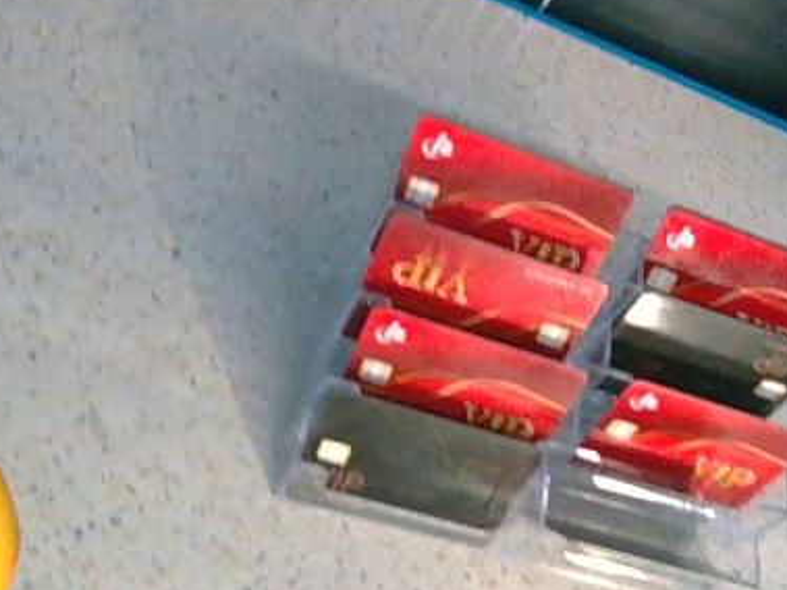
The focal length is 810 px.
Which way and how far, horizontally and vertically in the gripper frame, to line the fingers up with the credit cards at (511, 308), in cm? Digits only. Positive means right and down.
3.6, 9.2

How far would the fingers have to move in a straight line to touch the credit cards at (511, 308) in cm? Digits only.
20.7

